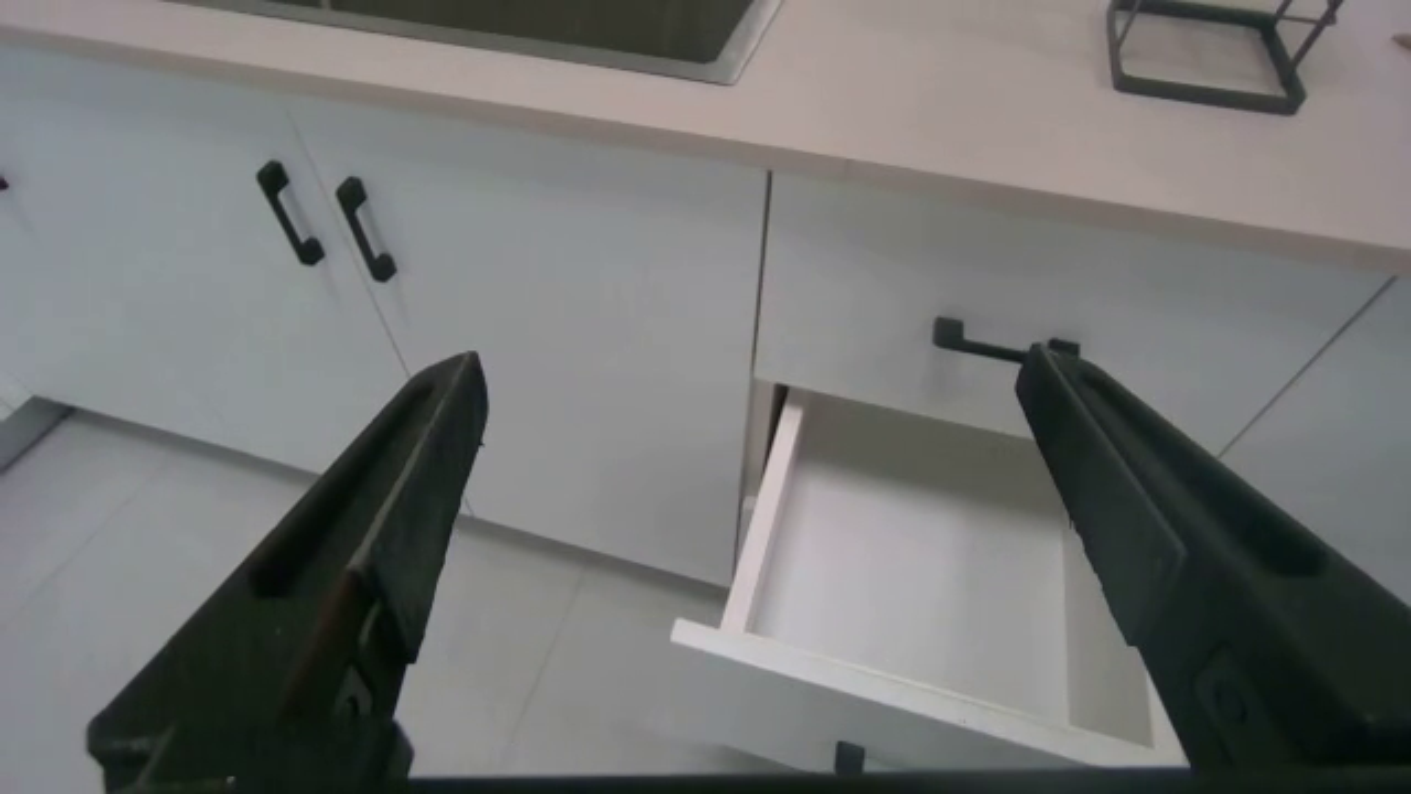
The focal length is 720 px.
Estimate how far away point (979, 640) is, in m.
0.664
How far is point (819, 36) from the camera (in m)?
0.530
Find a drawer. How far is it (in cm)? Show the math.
Location: (1202, 320)
Edges: (764, 281), (1296, 371)
Span in the image = √((1296 − 764)² + (371 − 281)²) = 540 px
True span ≈ 36.0 cm
Distance from the camera = focal length × true span ÷ span in the image = 720 × 36.0 ÷ 540 = 48.0 cm
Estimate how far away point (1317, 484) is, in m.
0.533
